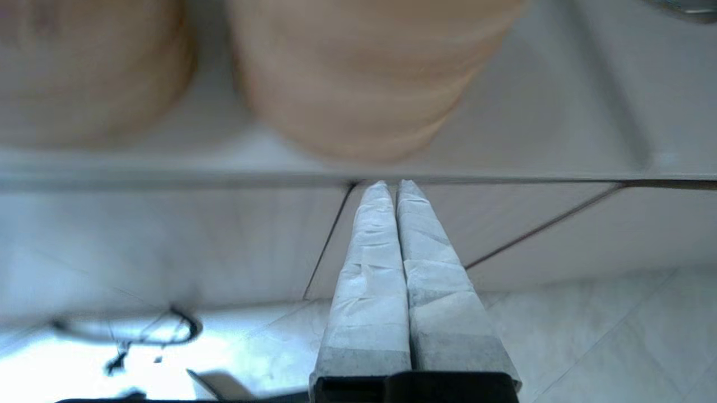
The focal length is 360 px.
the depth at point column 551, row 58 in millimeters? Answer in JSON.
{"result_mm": 549}
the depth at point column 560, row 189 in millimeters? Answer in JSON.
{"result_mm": 484}
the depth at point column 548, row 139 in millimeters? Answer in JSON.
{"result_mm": 488}
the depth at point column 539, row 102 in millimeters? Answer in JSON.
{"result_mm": 517}
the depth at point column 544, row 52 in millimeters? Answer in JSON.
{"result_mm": 552}
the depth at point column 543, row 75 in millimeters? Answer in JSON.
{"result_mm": 537}
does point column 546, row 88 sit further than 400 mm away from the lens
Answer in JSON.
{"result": true}
